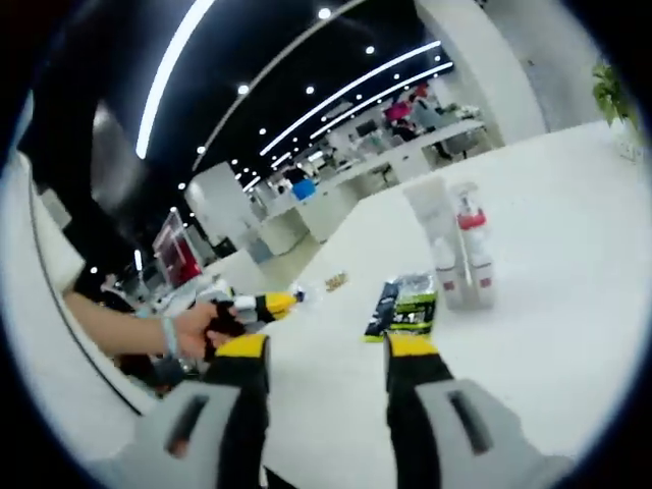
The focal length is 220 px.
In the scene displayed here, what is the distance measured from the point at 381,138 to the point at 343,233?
15.687 feet

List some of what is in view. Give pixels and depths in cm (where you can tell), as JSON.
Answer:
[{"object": "sachet", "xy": [405, 304], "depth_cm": 35.0}, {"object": "white table", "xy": [571, 224]}]

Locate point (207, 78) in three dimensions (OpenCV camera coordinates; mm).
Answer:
(-1543, -2100, 1804)

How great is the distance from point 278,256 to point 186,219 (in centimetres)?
265.6

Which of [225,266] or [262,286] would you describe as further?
[262,286]

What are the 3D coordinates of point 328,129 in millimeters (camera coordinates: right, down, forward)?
(34, -3036, 5216)

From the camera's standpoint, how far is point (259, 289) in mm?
2094

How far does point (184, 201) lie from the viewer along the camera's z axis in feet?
14.384

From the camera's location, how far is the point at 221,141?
3737mm

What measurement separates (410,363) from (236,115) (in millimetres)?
4300

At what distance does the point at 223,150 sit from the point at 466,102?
19.602 ft

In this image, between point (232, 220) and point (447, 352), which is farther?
point (232, 220)

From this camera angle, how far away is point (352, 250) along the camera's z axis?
684 millimetres

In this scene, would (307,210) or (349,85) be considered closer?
(307,210)

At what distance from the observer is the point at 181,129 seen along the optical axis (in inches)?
96.25

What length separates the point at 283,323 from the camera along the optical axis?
51.6 cm

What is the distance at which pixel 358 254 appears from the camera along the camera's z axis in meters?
0.635

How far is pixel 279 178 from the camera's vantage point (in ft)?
17.015
